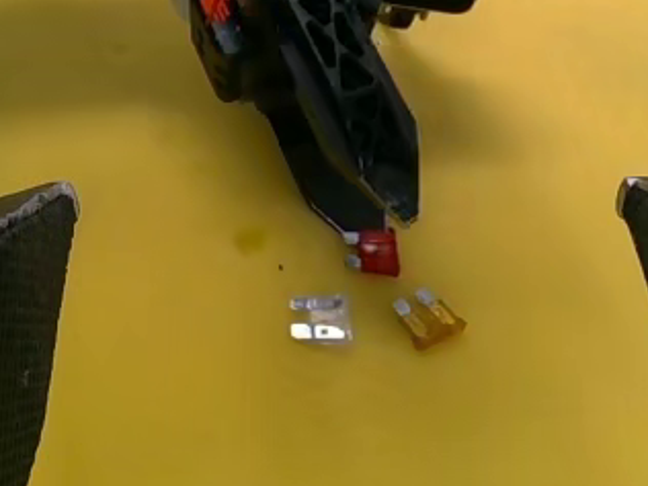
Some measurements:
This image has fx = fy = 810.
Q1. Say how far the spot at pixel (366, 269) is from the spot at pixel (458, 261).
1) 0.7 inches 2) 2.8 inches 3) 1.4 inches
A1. 3

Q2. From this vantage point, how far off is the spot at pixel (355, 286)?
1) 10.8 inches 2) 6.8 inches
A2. 1

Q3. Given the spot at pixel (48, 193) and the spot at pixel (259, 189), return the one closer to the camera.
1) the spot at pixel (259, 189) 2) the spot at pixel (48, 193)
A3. 2

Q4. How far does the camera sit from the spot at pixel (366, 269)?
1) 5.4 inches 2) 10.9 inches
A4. 2

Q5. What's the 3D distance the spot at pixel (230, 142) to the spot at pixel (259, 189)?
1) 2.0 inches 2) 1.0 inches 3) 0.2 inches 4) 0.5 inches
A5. 2

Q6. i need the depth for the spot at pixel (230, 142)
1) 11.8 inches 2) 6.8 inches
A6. 1

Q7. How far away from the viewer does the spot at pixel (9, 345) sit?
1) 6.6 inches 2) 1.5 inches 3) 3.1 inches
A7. 3

